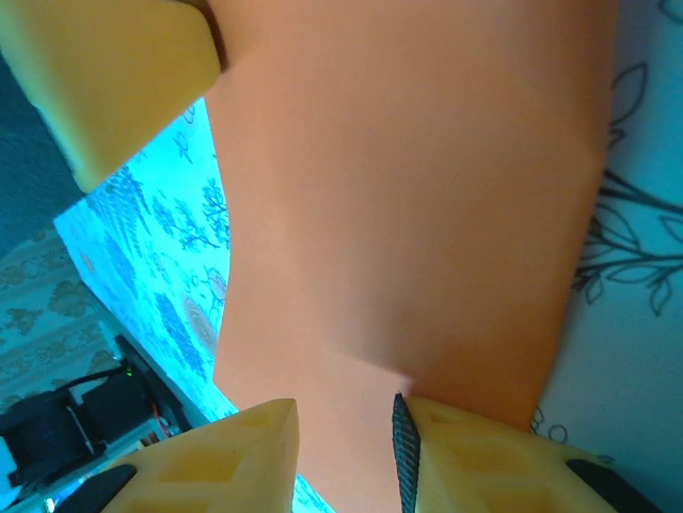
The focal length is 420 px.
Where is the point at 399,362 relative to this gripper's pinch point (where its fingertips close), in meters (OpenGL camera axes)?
(0.011, 0.013, 0.003)

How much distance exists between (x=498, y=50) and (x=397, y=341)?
2.28 inches

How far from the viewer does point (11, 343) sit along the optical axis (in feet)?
2.115

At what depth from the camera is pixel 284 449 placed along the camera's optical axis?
2.84 inches

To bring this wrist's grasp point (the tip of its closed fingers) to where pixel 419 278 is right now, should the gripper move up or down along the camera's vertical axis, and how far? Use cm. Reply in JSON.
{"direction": "up", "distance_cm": 3.2}

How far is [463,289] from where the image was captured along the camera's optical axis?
6.9cm

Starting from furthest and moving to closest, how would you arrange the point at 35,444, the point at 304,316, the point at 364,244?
the point at 35,444
the point at 304,316
the point at 364,244

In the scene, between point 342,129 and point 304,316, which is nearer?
point 342,129

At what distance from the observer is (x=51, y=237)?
2.135ft

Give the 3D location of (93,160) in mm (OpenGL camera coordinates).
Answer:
(-45, 17, -73)

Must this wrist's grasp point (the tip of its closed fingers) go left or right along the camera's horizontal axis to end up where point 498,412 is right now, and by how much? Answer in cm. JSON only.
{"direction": "right", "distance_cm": 2.7}

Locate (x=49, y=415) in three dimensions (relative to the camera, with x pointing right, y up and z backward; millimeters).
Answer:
(-284, -153, -397)

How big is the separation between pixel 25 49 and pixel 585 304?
89 mm

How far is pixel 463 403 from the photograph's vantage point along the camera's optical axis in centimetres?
8.0

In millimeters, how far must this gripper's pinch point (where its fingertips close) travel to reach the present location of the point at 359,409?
21

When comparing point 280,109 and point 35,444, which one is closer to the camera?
point 280,109

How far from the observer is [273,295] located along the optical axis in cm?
12.2

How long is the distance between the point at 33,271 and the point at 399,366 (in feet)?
2.445

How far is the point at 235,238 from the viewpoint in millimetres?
126

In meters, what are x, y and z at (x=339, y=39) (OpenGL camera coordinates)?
(-0.001, 0.034, -0.066)

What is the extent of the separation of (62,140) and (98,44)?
0.017 metres

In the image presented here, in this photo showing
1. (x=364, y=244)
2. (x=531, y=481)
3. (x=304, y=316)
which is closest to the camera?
(x=531, y=481)

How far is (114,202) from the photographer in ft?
0.772

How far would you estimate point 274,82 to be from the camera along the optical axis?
0.082 m

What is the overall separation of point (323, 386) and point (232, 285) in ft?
0.154

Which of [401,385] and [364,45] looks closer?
[364,45]
